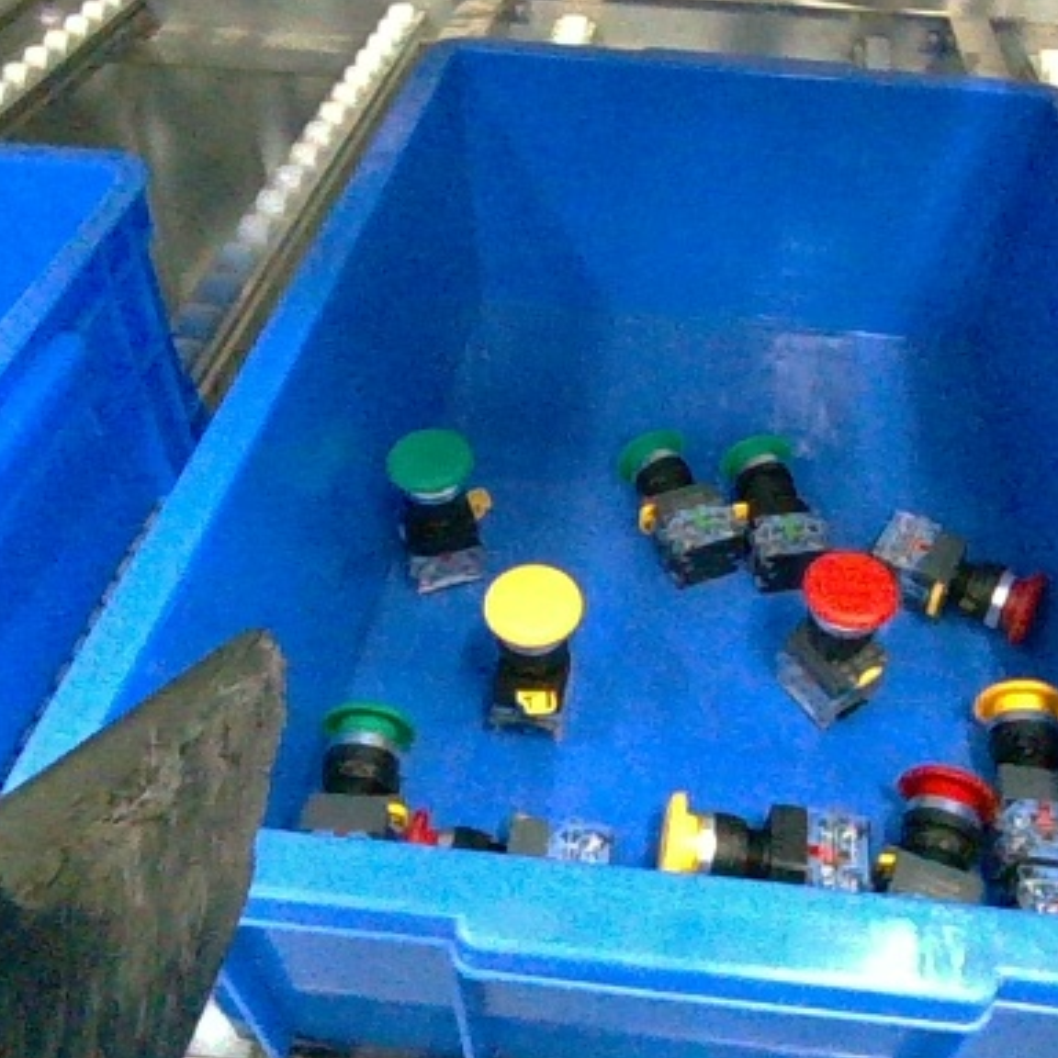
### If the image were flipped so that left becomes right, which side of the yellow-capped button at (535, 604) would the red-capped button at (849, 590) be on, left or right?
left

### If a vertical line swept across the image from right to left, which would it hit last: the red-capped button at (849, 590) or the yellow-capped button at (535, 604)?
the yellow-capped button

